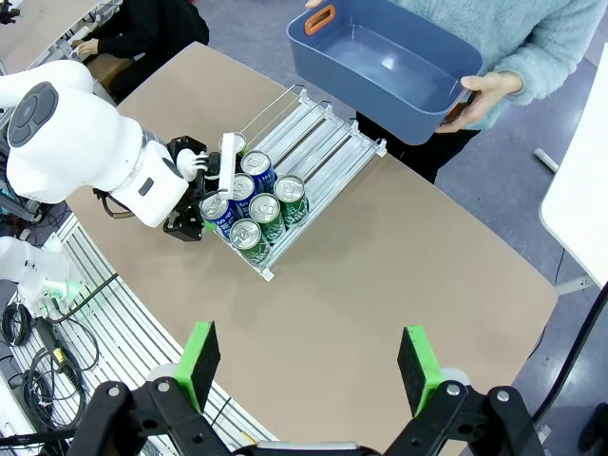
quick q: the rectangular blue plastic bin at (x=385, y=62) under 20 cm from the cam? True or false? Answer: false
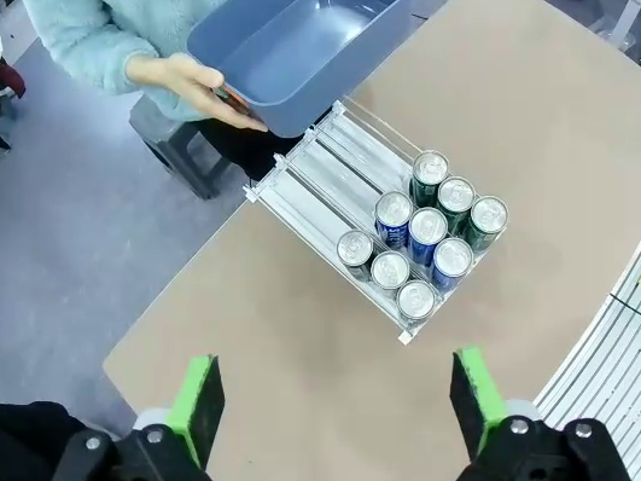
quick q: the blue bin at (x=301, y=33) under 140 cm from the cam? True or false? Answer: true
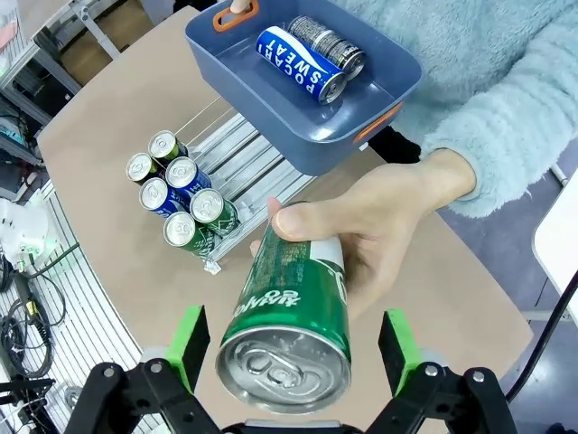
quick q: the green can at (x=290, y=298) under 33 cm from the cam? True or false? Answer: true
